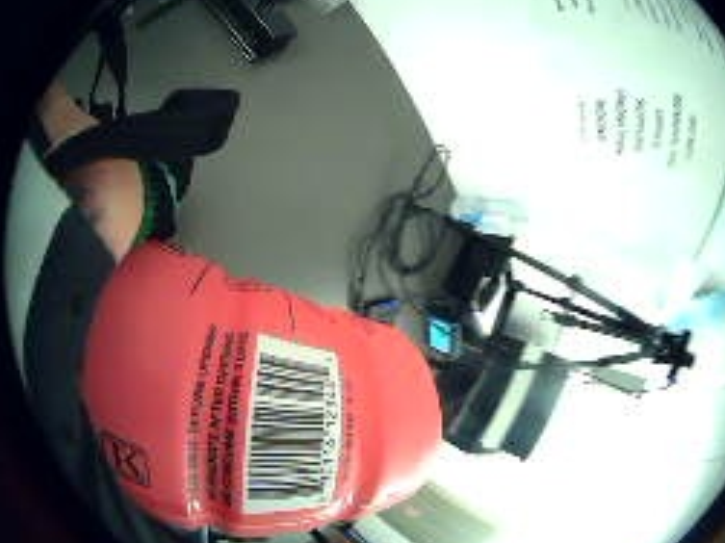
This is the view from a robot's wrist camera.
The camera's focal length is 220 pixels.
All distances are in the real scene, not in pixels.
The segment joining the spot at [544, 189] and the spot at [521, 122] has a length of sixteen centimetres.
Taking depth into account, the spot at [561, 220] and the spot at [417, 142] are thirty-eight centimetres apart.
The distance of the spot at [353, 134] from the spot at [356, 88] is about nine centimetres.
The distance between the lens and the spot at [353, 134] is thirty-three centimetres.
Measured from the camera, the spot at [356, 88] is thirty centimetres away.
